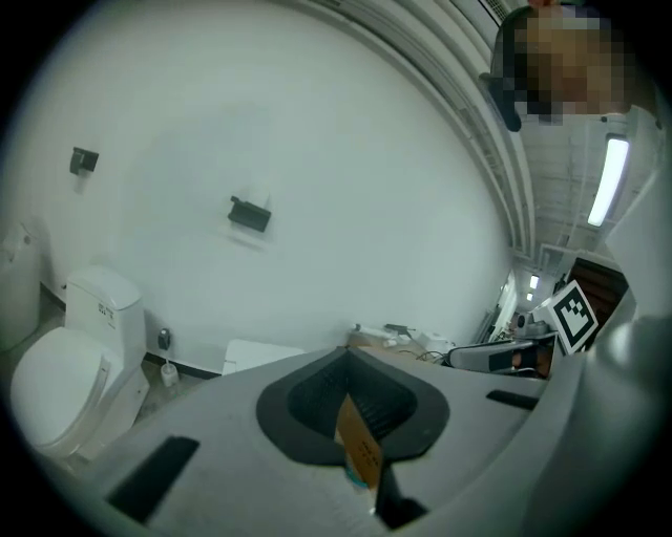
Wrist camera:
**Question:** Which is closer to the camera if you compare the spot at (449, 292) and the spot at (248, 257)? Tell me briefly.
**Answer:** That would be the spot at (248, 257).

**Question:** What is the depth value of the spot at (210, 248)? In metres, please. Tell me briefly.
**Answer:** Estimated at 0.595 meters.

**Question:** What's the range from the camera to the spot at (427, 300)? In metres, please. Tell me briefly.
**Answer:** Approximately 1.334 meters.

**Question:** Taking 2 meters as the threshold, is the spot at (421, 255) beyond it from the camera?
**Answer:** nope

